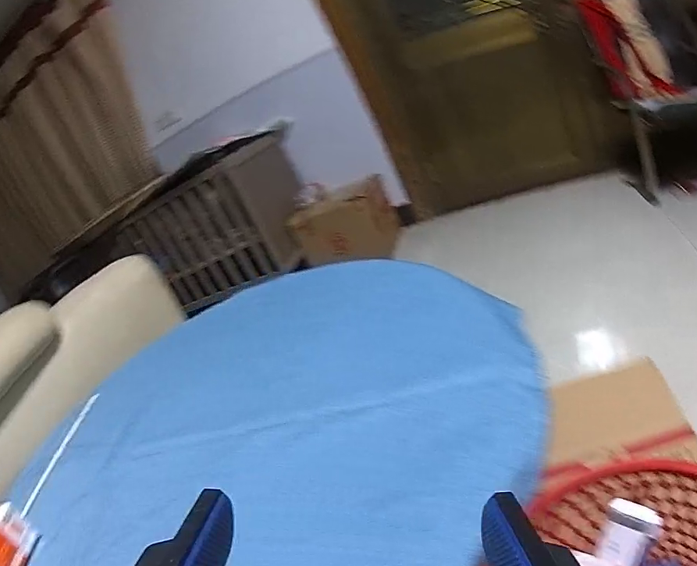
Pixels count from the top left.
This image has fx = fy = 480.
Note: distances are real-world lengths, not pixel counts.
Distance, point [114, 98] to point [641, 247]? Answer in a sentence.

I'd say 10.2 feet.

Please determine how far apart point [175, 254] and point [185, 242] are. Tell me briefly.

About 0.4 feet, straight-line.

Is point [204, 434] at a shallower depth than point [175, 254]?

yes

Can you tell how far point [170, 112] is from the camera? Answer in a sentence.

The depth is 9.3 feet.

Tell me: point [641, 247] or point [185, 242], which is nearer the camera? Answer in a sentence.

Pretty sure it's point [641, 247].

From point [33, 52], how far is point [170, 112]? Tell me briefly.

Somewhere around 4.2 feet.

